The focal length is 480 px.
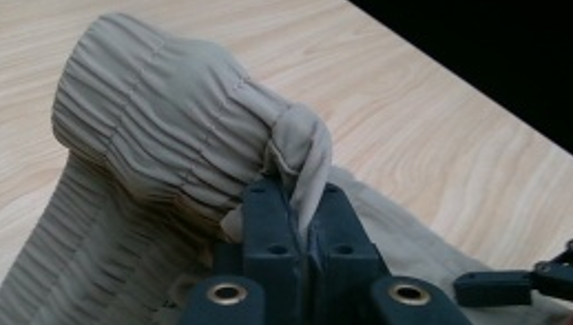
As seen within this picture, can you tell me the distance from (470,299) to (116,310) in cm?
21.2

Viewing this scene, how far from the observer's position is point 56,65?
328mm

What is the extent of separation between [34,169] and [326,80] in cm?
24.5

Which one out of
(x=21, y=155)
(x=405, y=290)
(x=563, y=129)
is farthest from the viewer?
(x=563, y=129)

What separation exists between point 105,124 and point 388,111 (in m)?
0.32

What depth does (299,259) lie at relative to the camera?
8.0 centimetres

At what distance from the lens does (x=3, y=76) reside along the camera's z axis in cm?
30.6

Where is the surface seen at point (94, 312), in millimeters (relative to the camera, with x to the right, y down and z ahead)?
(-62, 48, 145)

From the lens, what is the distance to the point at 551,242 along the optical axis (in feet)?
1.20

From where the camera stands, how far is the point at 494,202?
1.232 feet

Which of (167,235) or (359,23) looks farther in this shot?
(359,23)

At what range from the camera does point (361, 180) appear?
34.6 cm

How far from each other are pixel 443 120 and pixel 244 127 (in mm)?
345

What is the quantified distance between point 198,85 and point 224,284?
0.06 m

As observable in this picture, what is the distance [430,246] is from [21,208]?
0.799 ft

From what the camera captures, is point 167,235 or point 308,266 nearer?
point 308,266

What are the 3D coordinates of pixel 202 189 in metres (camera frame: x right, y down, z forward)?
(-0.021, 0.007, 0.119)

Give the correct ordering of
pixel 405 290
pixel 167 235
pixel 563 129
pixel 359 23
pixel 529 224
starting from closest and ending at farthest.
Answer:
pixel 405 290
pixel 167 235
pixel 529 224
pixel 359 23
pixel 563 129

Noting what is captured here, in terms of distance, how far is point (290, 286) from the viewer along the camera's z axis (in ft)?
0.26

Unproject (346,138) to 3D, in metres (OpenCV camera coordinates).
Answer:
(0.044, -0.018, 0.372)

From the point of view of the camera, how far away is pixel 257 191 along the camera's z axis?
0.344 feet

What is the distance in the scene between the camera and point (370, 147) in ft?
1.23
